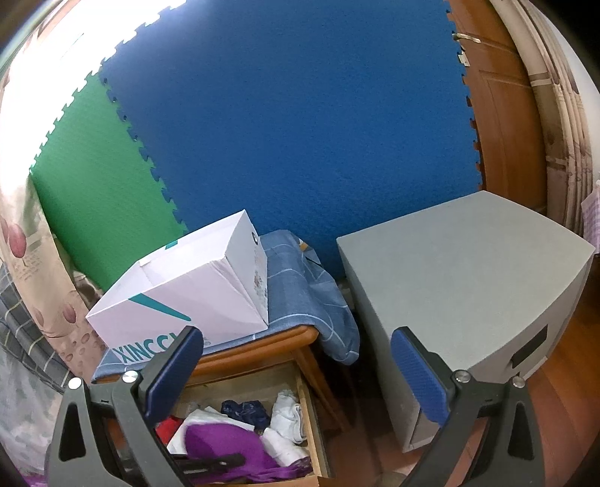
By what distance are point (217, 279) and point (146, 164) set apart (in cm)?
53.4

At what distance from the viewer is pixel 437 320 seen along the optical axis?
0.237 meters

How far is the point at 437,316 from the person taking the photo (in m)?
0.242

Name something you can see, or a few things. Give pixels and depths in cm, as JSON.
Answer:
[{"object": "open drawer", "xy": [306, 423], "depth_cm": 29.5}, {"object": "white box", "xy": [188, 285], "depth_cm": 24.2}, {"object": "blue foam wall", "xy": [300, 124], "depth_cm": 51.1}]

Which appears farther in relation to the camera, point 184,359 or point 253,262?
point 253,262

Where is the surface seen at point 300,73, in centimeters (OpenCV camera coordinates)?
(1.2, -45.9, 43.7)

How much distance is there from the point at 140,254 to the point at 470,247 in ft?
2.987

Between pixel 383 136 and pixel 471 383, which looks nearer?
pixel 471 383

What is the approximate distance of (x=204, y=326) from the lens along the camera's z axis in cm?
26.9

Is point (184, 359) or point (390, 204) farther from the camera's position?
point (390, 204)

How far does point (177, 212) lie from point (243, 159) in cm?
25.6

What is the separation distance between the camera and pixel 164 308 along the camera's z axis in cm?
25.1

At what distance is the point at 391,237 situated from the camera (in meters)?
0.445

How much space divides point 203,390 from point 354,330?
15.77 inches

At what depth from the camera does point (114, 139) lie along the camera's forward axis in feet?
1.505

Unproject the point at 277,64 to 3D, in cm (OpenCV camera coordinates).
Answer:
(-4.5, -48.1, 41.9)

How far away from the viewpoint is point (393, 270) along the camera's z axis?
0.356 meters

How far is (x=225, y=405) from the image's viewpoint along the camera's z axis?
1.235 ft
